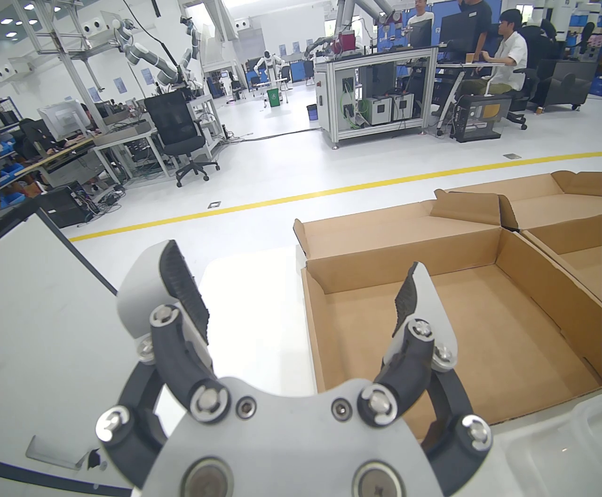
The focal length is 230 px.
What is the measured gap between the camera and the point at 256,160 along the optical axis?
9.896 feet

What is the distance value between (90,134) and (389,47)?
165.74 inches

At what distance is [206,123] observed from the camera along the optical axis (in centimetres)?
324.6

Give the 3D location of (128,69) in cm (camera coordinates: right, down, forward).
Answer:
(-264.2, -290.6, 333.3)

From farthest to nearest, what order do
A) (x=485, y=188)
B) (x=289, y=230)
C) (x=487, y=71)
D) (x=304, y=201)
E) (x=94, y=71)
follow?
(x=94, y=71) → (x=487, y=71) → (x=304, y=201) → (x=289, y=230) → (x=485, y=188)

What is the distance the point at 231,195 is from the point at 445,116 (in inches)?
107.39

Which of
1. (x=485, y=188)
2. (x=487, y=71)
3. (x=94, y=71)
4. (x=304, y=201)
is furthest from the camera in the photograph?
(x=94, y=71)

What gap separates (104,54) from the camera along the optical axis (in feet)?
10.50

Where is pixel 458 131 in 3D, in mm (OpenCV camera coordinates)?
(1870, -1365, 2443)

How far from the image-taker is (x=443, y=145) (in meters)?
2.41

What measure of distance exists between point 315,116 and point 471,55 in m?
2.34

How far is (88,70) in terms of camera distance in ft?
9.69

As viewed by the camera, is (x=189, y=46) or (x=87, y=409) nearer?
(x=87, y=409)

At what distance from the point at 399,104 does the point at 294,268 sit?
3.16 m

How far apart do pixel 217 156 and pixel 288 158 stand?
4.296 feet

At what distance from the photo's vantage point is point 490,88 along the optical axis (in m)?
2.29

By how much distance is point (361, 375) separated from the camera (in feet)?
0.88

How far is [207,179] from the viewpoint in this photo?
279.1 centimetres

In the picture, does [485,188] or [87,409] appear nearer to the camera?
[87,409]

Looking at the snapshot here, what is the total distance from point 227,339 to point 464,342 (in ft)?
1.08

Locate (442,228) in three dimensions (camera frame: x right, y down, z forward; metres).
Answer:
(0.257, -0.040, 0.381)

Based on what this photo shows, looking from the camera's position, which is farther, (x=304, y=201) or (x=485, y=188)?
(x=304, y=201)

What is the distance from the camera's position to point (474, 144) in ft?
7.64
